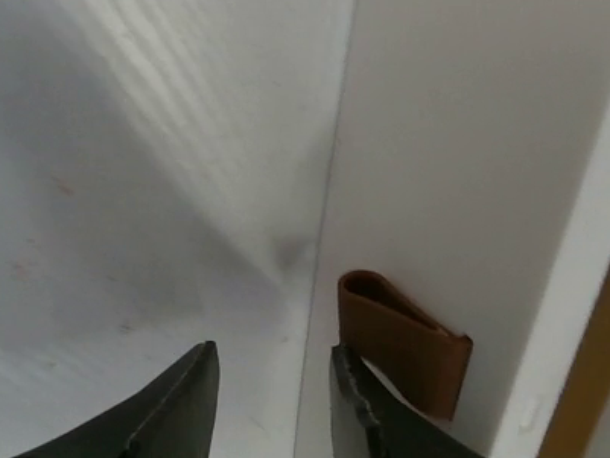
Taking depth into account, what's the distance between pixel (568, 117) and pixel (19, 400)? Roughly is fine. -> 14 centimetres
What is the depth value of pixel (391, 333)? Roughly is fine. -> 13 centimetres
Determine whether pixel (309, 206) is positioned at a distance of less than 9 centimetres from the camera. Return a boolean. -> False
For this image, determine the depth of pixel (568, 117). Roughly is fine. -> 9 centimetres
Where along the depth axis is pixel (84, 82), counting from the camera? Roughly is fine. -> 13 centimetres
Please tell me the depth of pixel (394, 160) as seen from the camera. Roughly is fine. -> 13 centimetres
